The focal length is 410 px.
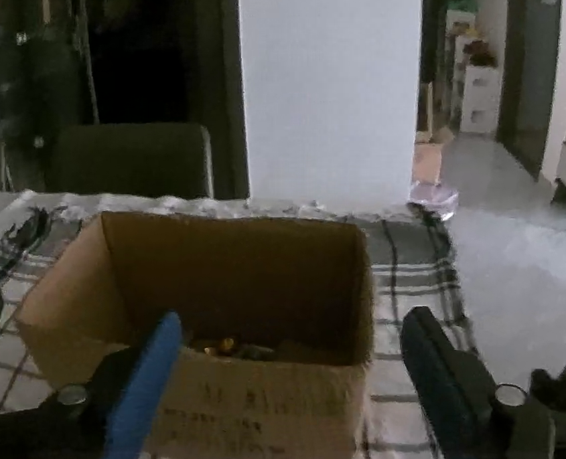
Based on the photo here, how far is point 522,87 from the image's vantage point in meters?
2.684

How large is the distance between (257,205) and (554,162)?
225.9cm

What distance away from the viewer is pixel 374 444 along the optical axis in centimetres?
30.4

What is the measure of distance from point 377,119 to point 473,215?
3.364ft

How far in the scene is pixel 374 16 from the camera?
117.2cm

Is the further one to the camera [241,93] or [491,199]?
[491,199]

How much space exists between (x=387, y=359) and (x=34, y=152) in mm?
1958

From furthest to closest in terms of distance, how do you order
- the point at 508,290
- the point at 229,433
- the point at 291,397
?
1. the point at 508,290
2. the point at 229,433
3. the point at 291,397

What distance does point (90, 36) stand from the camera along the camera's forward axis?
4.727 feet

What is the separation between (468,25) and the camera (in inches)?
130.33

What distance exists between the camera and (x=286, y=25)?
1.220m

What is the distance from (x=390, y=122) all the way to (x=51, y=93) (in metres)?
1.444

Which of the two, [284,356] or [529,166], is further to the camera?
[529,166]

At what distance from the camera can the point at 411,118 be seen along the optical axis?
133.4cm

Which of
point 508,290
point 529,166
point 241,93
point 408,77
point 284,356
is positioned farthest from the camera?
point 529,166

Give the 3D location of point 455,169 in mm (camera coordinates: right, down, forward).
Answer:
(1153, -388, 2570)

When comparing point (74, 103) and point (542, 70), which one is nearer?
point (74, 103)

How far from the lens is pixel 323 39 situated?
4.035 feet

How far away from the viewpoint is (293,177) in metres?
1.495

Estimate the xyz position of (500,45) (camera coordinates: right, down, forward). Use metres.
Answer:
(1.800, -1.500, 2.830)

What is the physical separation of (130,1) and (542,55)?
2.592 m

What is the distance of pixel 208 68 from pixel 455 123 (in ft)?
8.325

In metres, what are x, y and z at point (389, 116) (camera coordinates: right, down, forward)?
(0.363, -0.382, 1.340)
